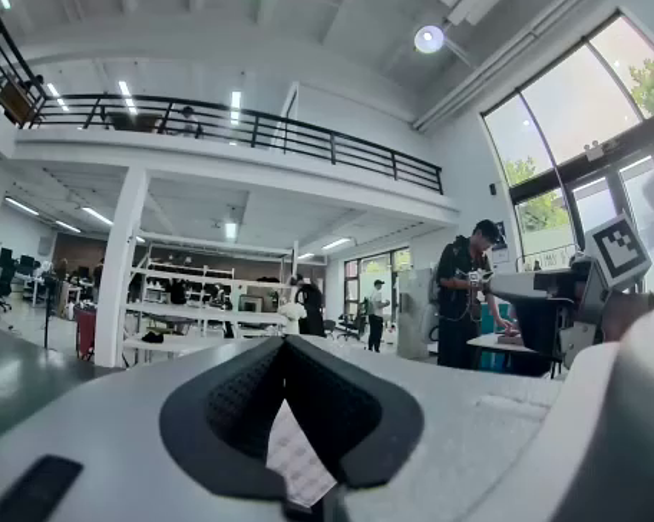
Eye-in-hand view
the black balcony rail at (257,129) camera distance	2.7m
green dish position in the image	Not in this picture
